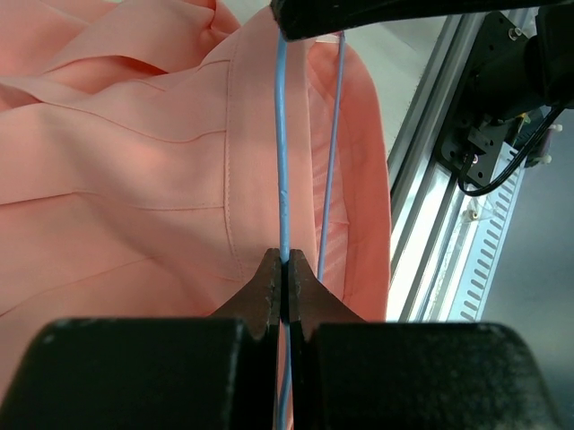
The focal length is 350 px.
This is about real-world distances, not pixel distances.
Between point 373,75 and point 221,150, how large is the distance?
21.9 centimetres

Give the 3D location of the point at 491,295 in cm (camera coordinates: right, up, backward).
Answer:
(20.2, -7.8, -34.9)

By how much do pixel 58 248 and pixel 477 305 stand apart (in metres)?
0.35

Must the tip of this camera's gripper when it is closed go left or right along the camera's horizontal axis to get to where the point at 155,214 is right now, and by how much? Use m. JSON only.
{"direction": "left", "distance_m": 0.065}

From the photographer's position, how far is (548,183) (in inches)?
15.65

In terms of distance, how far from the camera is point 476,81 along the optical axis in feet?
1.15

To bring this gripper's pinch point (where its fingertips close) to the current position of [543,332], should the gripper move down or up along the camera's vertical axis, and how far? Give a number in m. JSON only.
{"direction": "down", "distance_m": 0.105}

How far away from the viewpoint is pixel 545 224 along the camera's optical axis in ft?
1.27

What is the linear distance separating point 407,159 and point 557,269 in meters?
0.23

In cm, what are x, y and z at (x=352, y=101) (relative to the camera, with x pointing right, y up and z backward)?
(4.7, 8.7, -26.2)

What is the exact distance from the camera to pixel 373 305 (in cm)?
23.1

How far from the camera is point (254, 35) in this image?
0.559 feet

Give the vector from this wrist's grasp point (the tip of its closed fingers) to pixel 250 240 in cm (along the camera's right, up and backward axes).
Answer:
(-1.6, 0.7, -1.2)

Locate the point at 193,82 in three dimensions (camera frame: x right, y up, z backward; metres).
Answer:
(-0.051, 0.072, -0.185)

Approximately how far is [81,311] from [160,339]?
0.18 metres

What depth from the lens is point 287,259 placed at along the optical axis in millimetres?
132

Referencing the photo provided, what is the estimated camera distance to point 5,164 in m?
0.16

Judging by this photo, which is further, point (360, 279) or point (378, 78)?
point (378, 78)

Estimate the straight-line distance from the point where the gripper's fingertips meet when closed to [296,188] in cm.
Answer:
3.3

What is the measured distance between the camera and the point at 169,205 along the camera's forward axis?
170 millimetres

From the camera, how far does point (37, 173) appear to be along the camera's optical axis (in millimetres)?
170

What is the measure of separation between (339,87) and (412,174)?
12.0cm

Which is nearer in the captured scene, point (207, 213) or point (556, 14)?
point (207, 213)

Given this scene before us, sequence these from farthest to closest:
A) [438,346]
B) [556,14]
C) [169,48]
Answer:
1. [556,14]
2. [169,48]
3. [438,346]

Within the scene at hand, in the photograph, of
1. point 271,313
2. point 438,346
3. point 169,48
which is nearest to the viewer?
point 438,346

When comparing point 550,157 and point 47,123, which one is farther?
point 550,157

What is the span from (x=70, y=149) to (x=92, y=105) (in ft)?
0.08
